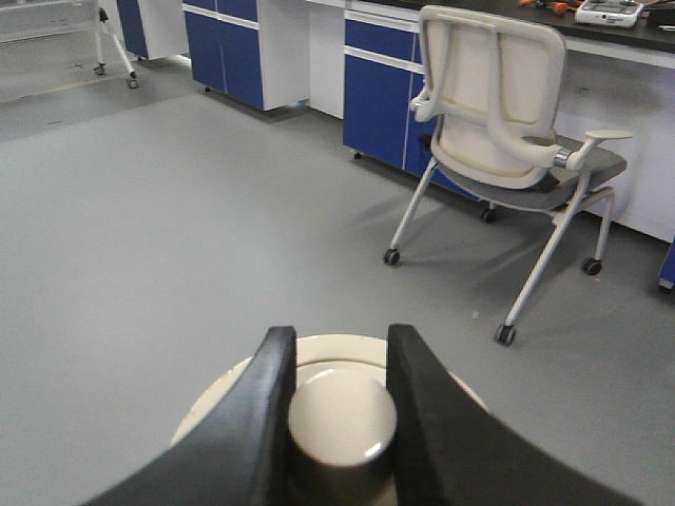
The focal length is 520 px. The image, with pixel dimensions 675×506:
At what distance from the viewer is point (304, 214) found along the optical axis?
213.0 cm

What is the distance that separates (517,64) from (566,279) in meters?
0.83

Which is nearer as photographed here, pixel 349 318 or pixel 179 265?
pixel 349 318

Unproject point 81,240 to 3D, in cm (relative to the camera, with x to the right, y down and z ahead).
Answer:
(-94.7, 2.0, 195.6)

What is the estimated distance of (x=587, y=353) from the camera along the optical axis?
4.848ft

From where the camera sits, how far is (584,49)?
5.581 feet

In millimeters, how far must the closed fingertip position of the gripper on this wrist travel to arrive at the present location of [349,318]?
1488

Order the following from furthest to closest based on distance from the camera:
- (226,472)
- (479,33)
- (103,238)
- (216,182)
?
(216,182) → (103,238) → (479,33) → (226,472)

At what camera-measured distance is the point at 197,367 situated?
56.11 inches

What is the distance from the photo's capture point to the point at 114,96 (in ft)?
11.23

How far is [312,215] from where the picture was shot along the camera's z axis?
6.961 ft

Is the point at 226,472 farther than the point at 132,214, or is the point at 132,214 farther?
the point at 132,214

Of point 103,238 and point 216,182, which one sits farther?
point 216,182

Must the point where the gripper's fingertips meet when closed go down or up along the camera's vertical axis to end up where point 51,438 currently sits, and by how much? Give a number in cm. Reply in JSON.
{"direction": "down", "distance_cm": 44.9}

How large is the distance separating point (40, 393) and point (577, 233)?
6.112ft

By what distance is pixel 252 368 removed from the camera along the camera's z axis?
9.7cm

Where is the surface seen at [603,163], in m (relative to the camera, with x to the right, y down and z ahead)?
(0.730, -0.195, 1.433)

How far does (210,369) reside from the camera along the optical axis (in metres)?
1.42

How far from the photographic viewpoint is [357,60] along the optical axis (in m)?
2.26

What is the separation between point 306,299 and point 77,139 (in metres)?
1.85

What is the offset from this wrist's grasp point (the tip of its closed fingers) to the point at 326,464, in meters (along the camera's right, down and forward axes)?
(-0.002, 0.011, -0.026)

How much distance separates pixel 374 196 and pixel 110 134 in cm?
157.3

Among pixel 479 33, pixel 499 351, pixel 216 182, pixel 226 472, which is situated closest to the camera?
pixel 226 472

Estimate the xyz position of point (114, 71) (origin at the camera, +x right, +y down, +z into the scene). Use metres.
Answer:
(-1.659, -1.233, 3.937)

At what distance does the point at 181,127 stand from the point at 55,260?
1.33 meters

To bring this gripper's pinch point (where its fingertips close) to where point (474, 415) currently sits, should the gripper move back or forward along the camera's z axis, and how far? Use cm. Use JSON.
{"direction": "back", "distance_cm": 3.9}

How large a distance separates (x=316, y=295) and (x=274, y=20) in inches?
67.54
